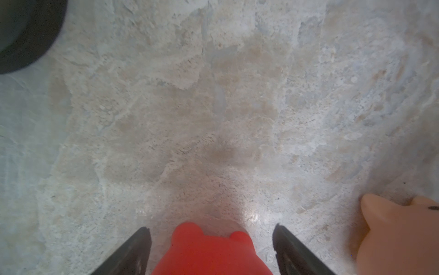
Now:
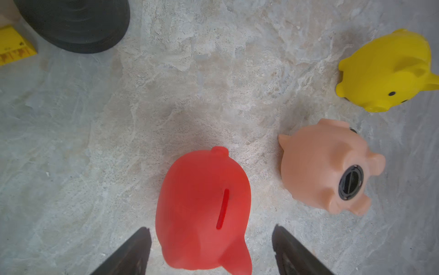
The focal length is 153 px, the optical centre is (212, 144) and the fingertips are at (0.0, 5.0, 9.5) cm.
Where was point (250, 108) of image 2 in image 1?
[315, 149]
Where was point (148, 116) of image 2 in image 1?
[126, 179]
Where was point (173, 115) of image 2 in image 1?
[169, 174]
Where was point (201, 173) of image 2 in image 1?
out of view
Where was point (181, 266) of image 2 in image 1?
out of view
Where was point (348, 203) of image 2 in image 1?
out of view
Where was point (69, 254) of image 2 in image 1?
out of view
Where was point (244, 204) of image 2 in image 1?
out of view
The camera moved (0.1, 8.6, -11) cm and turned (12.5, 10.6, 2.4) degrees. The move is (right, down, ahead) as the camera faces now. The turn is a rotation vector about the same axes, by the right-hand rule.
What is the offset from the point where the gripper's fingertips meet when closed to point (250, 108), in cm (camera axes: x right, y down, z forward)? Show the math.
Match in image 1: (315, 149)
Lens distortion: small
Corrected for the turn = (315, 149) rotated by (-12.5, -10.6, -2.4) degrees = (281, 178)
Disparity in y = 178 − 108 = 70 px
Pixels from centre = 178 − 144 = 34 px
Depth = (focal length × move down − pixels from centre × move ahead) / disparity = (153 × 8.6 − 34 × (-11)) / 70 = (1315.8 − (-374)) / 70 = 1689.8 / 70 = 24.1 cm
Right of the camera ≈ 6.0 cm
Down from the camera ≈ -5.3 cm
From the fingertips = (right, down, depth) − fingertips = (6.0, -5.3, 24.1) − (0.0, 5.0, 9.5) = (6.0, -10.3, 14.6) cm
If I closed now, would that point be between the fingertips? no
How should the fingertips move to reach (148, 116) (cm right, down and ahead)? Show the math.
Match in image 1: (126, 179)
Lens distortion: small
Corrected for the turn = (126, 179) rotated by (-12.5, -10.6, -2.4) degrees = (76, 230)
Disparity in y = 230 − 116 = 114 px
Pixels from centre = 230 − 144 = 86 px
Depth = (focal length × move down − pixels from centre × move ahead) / disparity = (153 × 8.6 − 86 × (-11)) / 114 = (1315.8 − (-946)) / 114 = 2261.8 / 114 = 19.8 cm
Right of the camera ≈ -8.3 cm
Down from the camera ≈ -3.3 cm
From the fingertips = (right, down, depth) − fingertips = (-8.3, -3.3, 19.8) − (0.0, 5.0, 9.5) = (-8.3, -8.3, 10.3) cm
If I closed now, would that point be between the fingertips? no
